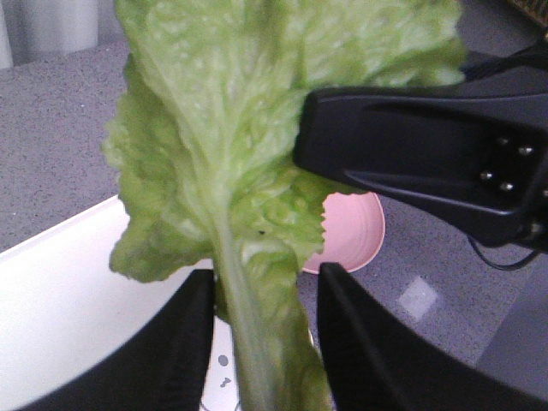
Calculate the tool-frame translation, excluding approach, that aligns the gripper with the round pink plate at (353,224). Right by 12.1 cm, then down by 17.4 cm.
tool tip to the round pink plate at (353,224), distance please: 44.3 cm.
